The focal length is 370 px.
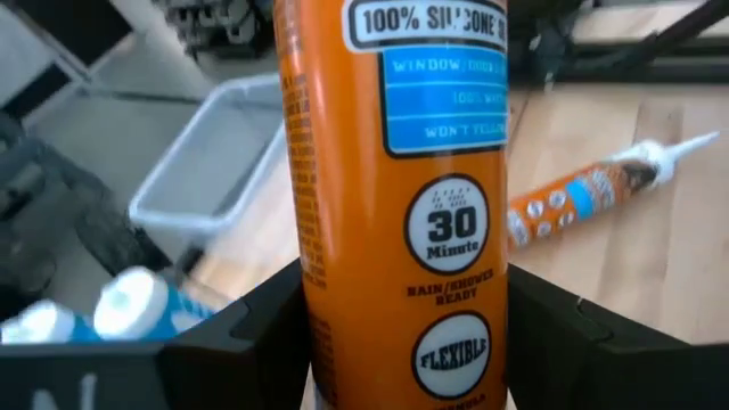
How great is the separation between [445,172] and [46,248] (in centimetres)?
302.7

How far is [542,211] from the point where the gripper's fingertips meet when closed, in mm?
321

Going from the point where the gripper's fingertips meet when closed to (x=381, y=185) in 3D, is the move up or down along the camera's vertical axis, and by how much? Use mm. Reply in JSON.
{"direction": "up", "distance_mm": 23}

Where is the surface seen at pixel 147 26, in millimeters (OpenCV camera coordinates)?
(-2560, -2117, 4242)

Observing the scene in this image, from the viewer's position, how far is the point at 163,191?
0.490 metres

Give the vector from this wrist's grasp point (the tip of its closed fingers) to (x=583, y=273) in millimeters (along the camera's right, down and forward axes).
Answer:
(211, 48, 265)

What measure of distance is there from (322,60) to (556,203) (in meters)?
0.375

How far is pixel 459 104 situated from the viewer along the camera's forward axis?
65 mm

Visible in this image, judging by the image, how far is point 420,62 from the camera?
62 mm

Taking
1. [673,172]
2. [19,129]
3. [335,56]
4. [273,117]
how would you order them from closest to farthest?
[335,56], [673,172], [273,117], [19,129]

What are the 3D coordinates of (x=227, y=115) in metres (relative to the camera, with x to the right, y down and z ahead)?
(-0.221, -0.147, 0.579)

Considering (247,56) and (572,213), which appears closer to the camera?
(572,213)

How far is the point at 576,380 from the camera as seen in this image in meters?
0.063

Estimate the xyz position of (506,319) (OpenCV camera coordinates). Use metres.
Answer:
(0.031, 0.025, 0.083)

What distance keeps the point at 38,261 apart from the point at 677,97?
301.0 cm

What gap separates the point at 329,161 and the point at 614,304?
0.385m

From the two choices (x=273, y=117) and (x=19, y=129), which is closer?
(x=273, y=117)

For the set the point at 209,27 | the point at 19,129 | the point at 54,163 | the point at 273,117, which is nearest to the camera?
the point at 273,117

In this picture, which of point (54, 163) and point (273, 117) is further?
point (54, 163)

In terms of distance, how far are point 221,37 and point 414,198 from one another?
3.626 metres

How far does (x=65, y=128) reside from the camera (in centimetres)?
348.5

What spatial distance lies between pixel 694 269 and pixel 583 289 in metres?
0.098

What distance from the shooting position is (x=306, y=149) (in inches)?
2.76

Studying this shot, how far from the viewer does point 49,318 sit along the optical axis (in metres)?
0.273

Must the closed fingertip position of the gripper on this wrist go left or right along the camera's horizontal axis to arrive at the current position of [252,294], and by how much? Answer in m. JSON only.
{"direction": "left", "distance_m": 0.034}

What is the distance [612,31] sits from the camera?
22.09 inches

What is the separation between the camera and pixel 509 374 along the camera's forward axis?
0.085 metres
